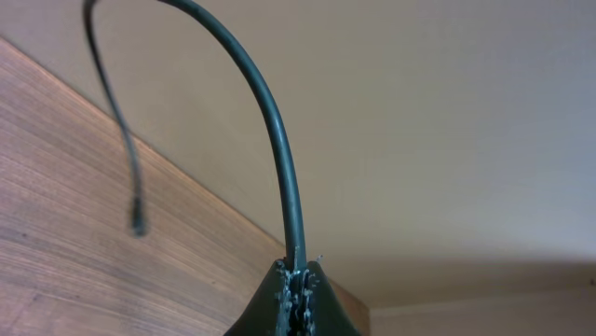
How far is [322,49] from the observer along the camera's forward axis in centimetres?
40.4

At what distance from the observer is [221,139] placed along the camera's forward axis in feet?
1.808

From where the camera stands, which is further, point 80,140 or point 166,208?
point 166,208

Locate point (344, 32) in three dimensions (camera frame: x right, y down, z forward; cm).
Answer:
(5.8, -17.4, 38.3)

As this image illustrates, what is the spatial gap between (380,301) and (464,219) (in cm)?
51.9

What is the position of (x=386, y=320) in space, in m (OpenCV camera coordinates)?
(0.305, 0.524, 1.040)

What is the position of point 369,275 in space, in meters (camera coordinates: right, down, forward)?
(0.211, 0.320, 0.905)

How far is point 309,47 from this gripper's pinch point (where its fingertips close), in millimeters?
366

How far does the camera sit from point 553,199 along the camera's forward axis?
58.6cm

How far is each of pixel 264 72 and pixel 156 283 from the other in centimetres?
38.4

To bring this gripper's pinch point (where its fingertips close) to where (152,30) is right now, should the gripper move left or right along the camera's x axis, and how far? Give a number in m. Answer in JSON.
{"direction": "left", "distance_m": 0.200}

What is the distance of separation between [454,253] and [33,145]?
2.901ft

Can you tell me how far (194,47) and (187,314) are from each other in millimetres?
439

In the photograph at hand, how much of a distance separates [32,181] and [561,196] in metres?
0.889

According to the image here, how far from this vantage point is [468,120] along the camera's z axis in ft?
1.527

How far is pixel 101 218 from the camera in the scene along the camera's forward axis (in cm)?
46.3

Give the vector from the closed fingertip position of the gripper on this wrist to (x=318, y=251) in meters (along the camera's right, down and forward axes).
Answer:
(0.056, 0.191, 0.729)

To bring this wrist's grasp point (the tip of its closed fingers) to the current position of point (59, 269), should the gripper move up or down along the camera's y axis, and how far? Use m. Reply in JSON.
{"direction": "down", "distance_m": 0.100}

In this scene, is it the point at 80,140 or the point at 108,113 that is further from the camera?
the point at 108,113

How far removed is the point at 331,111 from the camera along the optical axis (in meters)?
0.480

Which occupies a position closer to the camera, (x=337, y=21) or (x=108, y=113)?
(x=337, y=21)

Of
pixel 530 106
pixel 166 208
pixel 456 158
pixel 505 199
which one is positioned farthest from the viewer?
pixel 505 199

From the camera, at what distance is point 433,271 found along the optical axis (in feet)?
2.783

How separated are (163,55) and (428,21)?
0.362m

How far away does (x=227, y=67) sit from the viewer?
17.37 inches

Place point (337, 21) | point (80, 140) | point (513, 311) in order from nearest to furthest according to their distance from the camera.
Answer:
point (337, 21), point (80, 140), point (513, 311)

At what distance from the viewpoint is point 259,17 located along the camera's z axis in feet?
1.253
